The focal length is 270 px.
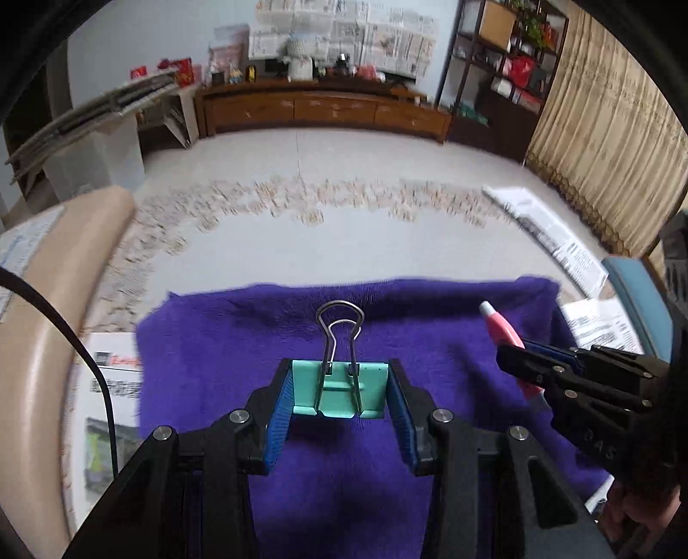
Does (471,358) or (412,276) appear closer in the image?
(471,358)

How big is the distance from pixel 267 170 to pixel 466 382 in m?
1.278

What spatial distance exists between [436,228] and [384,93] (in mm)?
1767

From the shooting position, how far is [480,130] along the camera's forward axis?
1.687 meters

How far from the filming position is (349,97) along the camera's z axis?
138.1cm

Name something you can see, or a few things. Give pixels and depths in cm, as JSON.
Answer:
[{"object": "mint-green metal binder clip", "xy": [338, 394], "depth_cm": 10.9}]

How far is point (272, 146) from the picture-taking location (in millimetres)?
1328

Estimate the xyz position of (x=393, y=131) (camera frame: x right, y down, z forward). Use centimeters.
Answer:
(39.5, -122.9, 162.5)

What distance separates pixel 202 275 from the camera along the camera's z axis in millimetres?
212

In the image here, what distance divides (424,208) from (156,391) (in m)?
0.333

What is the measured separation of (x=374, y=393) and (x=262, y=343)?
9.2 centimetres

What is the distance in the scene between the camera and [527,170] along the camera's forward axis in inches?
76.15

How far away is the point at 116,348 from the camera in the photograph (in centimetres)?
15.7

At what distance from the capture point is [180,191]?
0.292 m

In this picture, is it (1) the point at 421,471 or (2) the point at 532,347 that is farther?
(2) the point at 532,347

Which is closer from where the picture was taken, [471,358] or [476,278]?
[471,358]

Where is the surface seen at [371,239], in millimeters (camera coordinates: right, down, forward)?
(32, -60, 261)

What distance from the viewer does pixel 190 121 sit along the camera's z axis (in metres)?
1.229
